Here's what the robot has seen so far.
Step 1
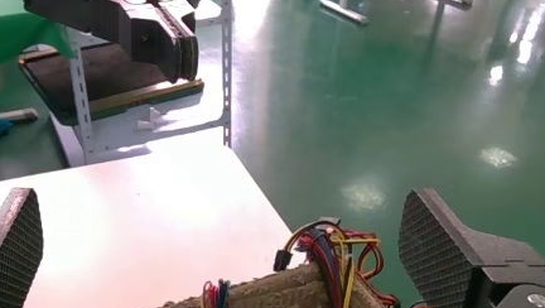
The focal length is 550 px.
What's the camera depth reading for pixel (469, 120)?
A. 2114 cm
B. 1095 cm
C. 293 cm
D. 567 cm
C.
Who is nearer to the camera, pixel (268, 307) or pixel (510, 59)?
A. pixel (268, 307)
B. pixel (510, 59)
A.
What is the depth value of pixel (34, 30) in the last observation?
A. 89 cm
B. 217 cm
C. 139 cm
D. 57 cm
C.
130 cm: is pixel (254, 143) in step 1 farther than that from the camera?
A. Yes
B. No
A.
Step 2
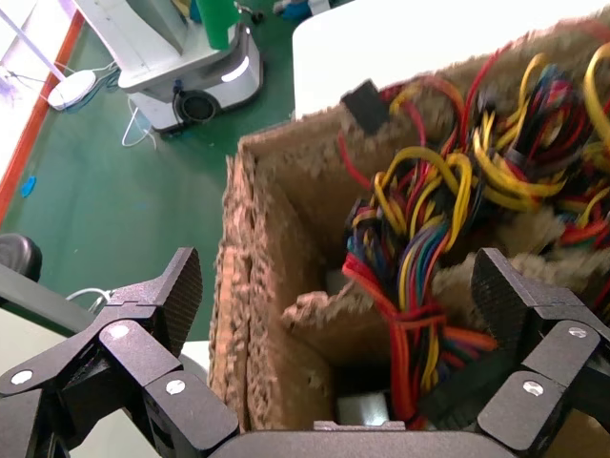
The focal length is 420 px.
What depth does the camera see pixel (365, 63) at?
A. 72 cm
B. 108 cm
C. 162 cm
A.
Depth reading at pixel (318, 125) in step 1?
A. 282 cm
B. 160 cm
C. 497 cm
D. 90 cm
A.
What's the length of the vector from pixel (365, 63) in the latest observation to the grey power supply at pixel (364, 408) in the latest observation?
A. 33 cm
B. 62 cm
B.
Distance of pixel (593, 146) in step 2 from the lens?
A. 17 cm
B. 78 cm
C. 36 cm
A.
